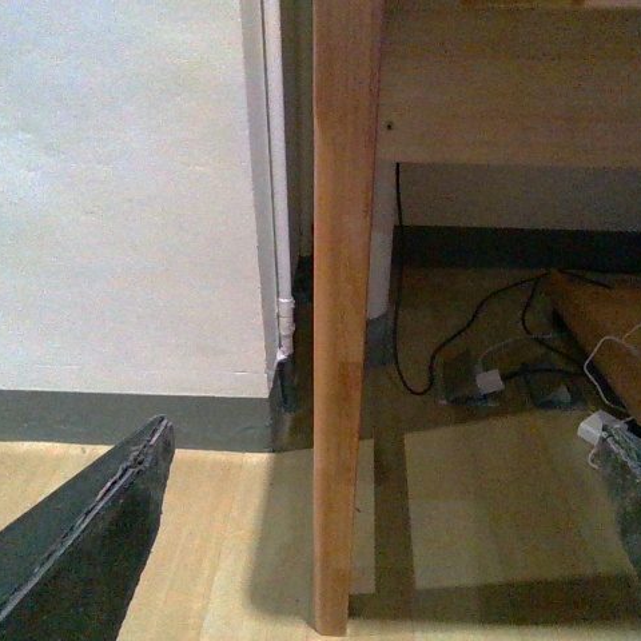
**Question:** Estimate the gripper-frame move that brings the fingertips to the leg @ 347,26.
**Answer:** 0.3 cm left, 6.8 cm up, 26.3 cm forward

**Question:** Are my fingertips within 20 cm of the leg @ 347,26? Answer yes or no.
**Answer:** no

